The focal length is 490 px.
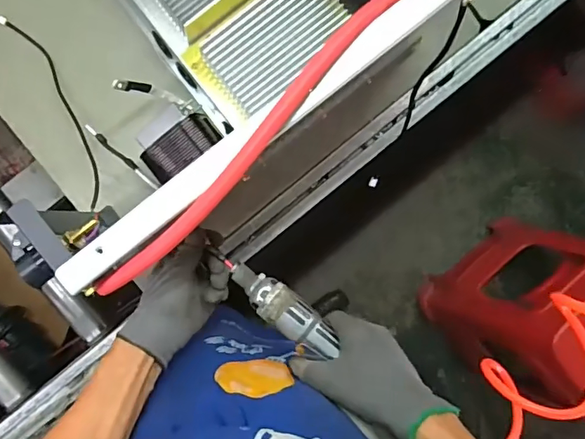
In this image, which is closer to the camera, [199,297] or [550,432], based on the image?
[199,297]

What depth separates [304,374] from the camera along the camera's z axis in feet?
1.60

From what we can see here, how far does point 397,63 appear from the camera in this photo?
2.274 ft

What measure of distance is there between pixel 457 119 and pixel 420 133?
0.10 meters

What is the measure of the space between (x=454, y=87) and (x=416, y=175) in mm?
730

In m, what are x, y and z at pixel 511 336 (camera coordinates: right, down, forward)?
(0.483, 0.263, 1.154)

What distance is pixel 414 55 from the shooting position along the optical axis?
695 millimetres

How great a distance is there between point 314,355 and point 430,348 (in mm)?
1028

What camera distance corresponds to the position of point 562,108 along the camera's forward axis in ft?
5.04

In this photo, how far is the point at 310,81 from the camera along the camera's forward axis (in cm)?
38.3

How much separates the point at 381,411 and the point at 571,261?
0.83 metres

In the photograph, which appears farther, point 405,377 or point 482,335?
point 482,335

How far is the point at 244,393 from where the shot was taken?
0.46 m

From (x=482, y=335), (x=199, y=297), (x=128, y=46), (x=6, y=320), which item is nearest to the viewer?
(x=199, y=297)

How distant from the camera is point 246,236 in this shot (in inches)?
26.80

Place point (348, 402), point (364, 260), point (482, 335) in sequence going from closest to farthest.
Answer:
point (348, 402), point (482, 335), point (364, 260)

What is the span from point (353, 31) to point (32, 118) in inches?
18.38

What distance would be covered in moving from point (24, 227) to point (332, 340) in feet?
1.01

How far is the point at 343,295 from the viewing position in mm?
1465

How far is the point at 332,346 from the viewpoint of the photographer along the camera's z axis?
0.50 meters

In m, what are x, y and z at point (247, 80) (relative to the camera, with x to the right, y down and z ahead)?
(-0.055, -0.160, 0.562)

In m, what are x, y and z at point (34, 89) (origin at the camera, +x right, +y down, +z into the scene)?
(-0.350, -0.175, 0.626)

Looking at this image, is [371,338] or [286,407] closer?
[286,407]
